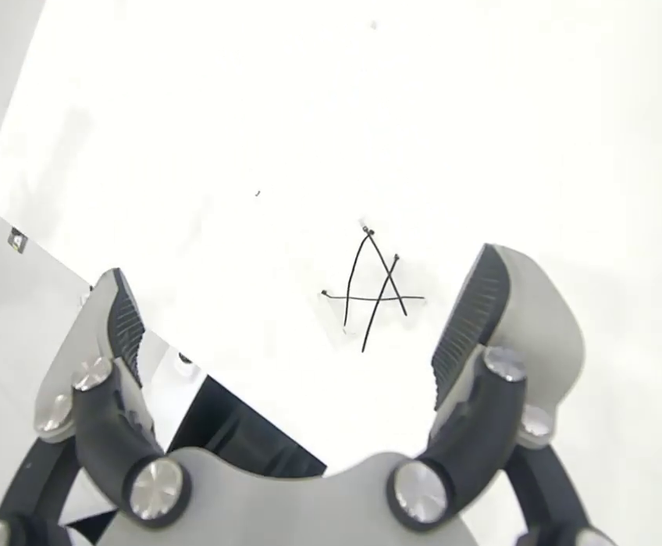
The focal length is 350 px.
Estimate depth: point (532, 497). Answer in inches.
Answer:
3.2in
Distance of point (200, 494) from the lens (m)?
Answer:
0.060m
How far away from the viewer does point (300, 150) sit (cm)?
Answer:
35.9cm
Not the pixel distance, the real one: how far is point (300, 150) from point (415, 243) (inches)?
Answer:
6.0in
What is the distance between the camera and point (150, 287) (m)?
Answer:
0.414m
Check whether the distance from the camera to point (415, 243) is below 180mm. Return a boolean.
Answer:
false
